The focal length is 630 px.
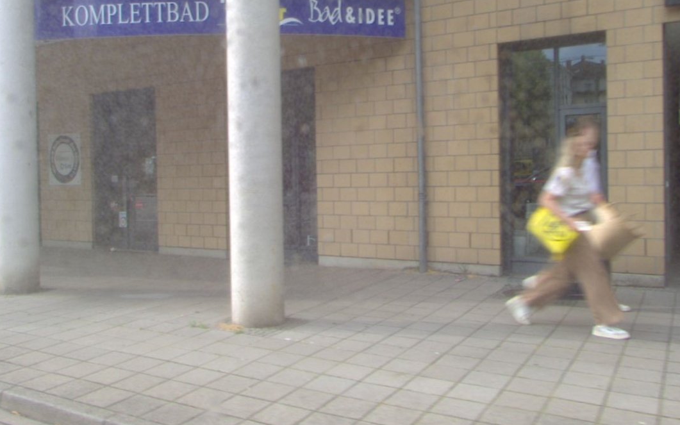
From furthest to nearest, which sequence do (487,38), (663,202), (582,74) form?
(582,74) > (487,38) > (663,202)

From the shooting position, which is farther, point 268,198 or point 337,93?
point 337,93

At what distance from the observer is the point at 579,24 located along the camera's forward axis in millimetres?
7773

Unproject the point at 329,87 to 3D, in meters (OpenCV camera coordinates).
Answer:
(-0.17, -1.84, 9.53)

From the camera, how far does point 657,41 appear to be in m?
7.42

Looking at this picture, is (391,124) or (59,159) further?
(59,159)

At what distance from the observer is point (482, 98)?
8.41m

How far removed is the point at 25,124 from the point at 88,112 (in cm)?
483

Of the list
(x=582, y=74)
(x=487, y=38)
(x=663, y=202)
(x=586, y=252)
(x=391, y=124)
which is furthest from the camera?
(x=582, y=74)

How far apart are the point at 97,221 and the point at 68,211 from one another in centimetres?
78

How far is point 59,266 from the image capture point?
32.7 ft

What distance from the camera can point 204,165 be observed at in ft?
35.3

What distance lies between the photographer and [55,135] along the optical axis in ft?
41.5

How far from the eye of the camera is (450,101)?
8.62 metres

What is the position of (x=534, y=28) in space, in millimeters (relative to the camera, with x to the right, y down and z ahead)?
(2461, -2246, 8031)

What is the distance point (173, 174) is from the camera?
36.5 feet

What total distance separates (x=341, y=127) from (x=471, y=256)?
2.66 meters

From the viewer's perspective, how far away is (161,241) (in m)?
13.9

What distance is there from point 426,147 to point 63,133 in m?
7.83

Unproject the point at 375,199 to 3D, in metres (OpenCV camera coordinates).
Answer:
(0.51, -0.20, 9.26)

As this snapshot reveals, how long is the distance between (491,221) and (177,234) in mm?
5637

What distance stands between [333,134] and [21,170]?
4.36m
